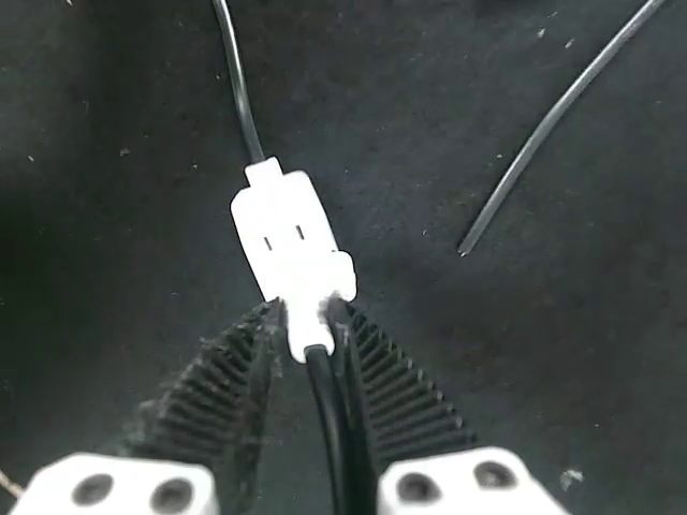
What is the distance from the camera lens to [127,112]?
16.8 centimetres

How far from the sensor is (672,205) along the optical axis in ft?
0.61

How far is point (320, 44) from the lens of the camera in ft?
0.54

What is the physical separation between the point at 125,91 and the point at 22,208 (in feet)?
0.19

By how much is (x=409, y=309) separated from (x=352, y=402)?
102 millimetres

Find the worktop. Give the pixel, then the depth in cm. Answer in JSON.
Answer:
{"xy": [537, 353], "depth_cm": 20.3}

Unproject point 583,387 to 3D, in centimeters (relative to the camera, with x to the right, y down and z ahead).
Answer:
(10.5, 5.8, 20.9)

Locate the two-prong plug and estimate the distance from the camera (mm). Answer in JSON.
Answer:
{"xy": [310, 335], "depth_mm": 129}

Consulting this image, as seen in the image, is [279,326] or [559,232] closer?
[279,326]

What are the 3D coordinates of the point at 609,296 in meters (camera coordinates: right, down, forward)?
(0.109, 0.018, 0.196)

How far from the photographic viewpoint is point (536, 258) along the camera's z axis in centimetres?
19.0

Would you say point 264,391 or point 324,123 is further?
point 324,123

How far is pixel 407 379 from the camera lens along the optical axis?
0.326 feet

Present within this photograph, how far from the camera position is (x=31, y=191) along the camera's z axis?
175 millimetres

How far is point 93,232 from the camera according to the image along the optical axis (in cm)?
18.1

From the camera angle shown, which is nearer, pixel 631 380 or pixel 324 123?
pixel 324 123

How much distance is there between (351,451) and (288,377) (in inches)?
4.04

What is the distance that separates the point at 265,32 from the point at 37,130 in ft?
0.28

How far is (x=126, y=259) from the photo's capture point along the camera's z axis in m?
0.18
